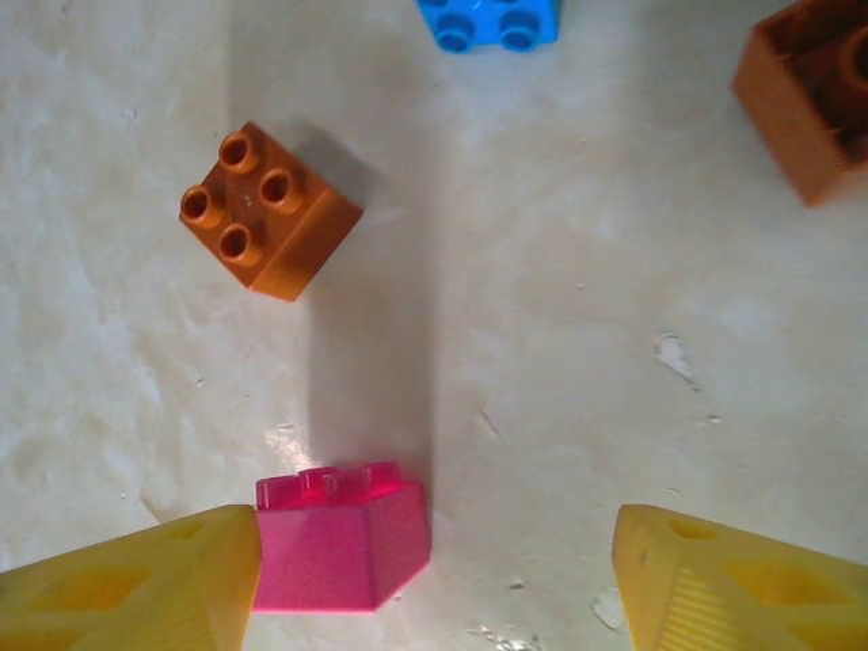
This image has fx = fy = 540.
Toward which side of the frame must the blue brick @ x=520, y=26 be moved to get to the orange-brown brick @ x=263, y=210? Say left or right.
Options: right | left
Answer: left
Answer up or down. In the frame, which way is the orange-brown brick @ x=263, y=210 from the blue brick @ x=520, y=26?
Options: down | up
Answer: down
